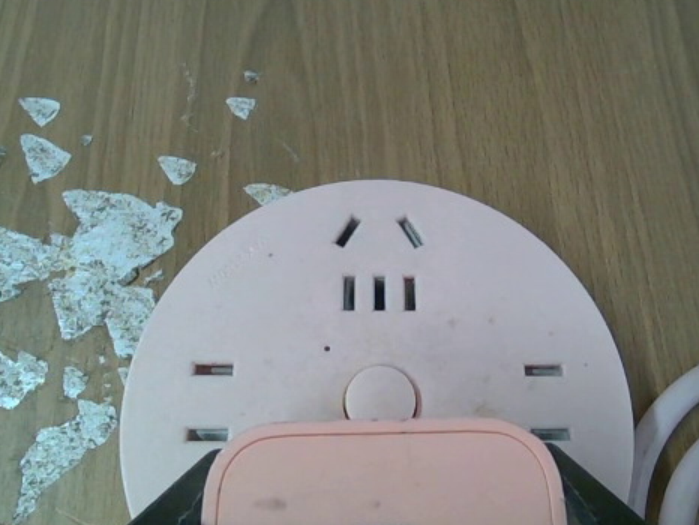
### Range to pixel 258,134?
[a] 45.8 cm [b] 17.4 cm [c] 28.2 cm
b

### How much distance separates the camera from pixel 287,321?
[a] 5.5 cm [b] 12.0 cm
b

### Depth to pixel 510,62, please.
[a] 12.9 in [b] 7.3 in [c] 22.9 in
b

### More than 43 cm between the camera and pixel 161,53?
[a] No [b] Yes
a

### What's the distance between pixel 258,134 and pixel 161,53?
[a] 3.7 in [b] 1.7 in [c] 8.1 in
b

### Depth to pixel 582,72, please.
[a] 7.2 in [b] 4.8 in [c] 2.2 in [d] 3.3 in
a

